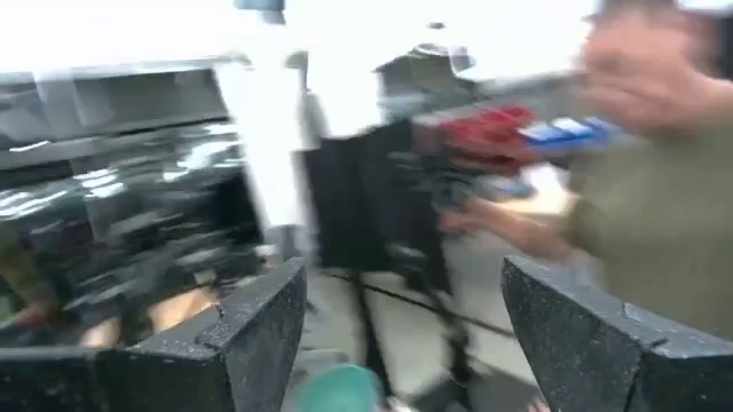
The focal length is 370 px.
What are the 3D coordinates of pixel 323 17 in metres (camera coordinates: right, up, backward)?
(-0.349, 1.441, -2.762)

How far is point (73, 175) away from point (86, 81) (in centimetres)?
68.1

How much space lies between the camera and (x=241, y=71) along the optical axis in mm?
2724

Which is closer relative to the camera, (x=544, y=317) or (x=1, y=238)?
(x=544, y=317)

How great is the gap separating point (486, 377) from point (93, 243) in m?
2.881

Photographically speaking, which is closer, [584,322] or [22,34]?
[584,322]

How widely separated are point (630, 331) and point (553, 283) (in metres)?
0.022

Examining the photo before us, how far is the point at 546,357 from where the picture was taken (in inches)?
3.27

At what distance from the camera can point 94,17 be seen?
2.466m

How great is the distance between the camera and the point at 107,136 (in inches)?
106.39

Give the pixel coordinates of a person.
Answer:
(653, 172)

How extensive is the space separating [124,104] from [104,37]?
1.507ft

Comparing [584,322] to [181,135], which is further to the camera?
[181,135]

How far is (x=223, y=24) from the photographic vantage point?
8.747 feet

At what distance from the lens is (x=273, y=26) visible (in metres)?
2.719

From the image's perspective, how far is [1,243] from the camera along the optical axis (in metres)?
2.469

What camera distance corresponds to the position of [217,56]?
2.684m

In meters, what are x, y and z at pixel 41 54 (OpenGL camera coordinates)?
(-2.162, 1.025, -2.417)
